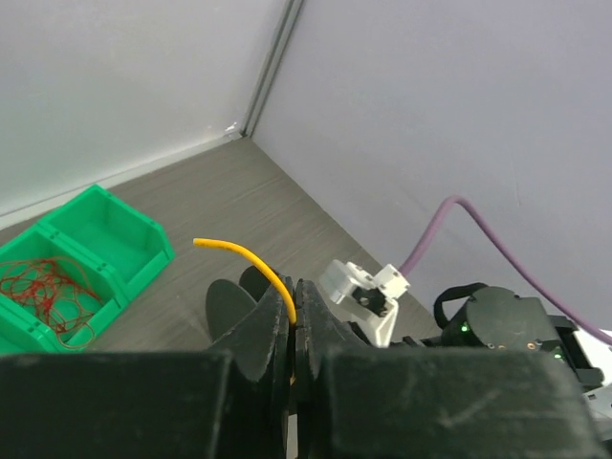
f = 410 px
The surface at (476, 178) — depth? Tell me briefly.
The surface at (476, 178) sits about 31 inches away.

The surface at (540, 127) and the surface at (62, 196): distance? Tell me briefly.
Looks like 34 inches.

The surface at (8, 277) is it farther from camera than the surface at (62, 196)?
no

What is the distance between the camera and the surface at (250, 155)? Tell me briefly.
It's 40 inches away.

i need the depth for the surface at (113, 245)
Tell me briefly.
Around 29 inches.

